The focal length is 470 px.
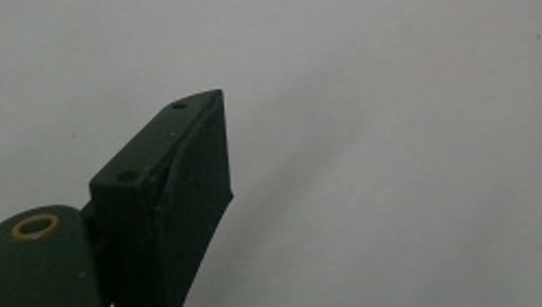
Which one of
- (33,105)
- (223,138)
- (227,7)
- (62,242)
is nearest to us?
(62,242)

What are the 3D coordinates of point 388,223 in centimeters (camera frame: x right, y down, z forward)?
(4.1, 2.4, 16.1)

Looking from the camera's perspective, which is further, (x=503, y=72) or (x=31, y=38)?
(x=503, y=72)

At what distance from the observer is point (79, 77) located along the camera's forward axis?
16.1cm

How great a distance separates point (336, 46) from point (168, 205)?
0.12 meters

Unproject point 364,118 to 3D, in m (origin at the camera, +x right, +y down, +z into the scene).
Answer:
(0.035, -0.013, 0.172)

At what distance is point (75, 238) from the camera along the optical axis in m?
0.07

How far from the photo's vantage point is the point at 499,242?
16.5 cm

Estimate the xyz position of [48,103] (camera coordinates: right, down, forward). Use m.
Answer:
(-0.067, -0.016, 0.156)

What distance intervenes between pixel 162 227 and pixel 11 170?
0.10m

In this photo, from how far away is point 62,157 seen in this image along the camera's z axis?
0.15 meters

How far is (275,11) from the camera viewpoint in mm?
180

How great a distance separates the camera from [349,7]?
0.612 ft

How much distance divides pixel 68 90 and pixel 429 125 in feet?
0.41

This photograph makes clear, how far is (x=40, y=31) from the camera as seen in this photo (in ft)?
0.54

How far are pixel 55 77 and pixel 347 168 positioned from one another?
0.10 meters

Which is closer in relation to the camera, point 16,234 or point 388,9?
point 16,234

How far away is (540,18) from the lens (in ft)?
0.67

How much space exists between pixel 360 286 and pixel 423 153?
54 millimetres

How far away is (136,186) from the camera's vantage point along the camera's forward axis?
0.07 metres

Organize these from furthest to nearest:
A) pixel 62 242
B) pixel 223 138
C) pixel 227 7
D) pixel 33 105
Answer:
1. pixel 227 7
2. pixel 33 105
3. pixel 223 138
4. pixel 62 242

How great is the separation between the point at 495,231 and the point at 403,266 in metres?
0.04

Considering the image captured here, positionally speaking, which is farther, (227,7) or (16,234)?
(227,7)
